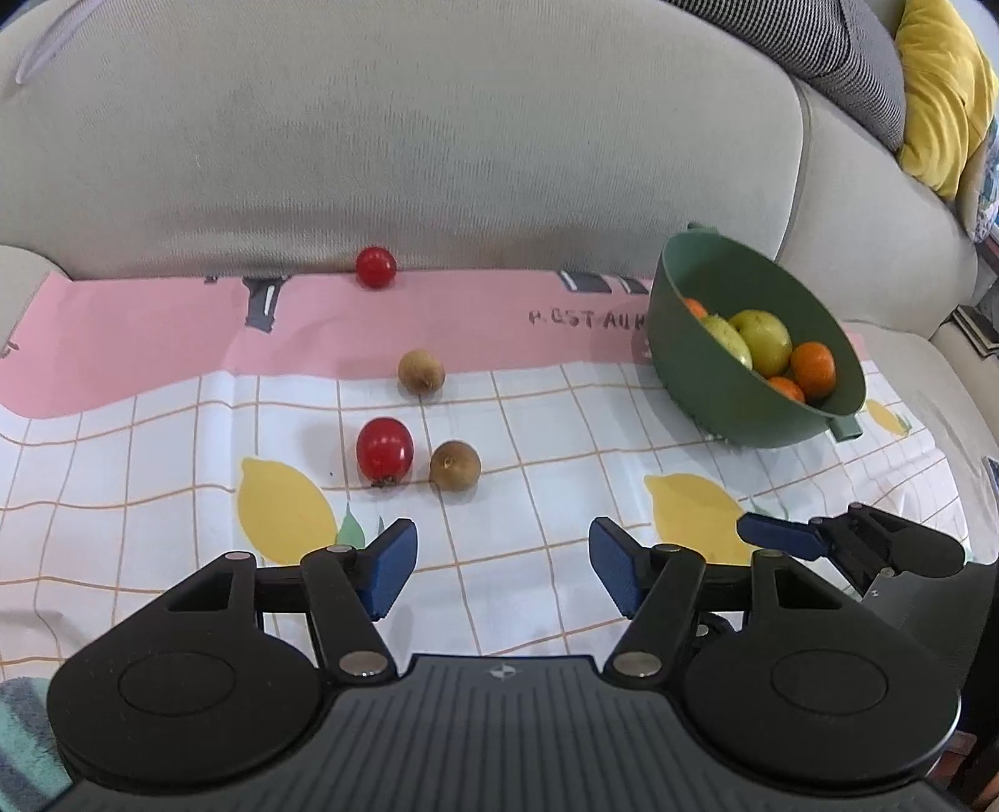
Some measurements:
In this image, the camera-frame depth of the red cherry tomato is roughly 23.2 cm.
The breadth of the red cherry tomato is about 3.0 cm.
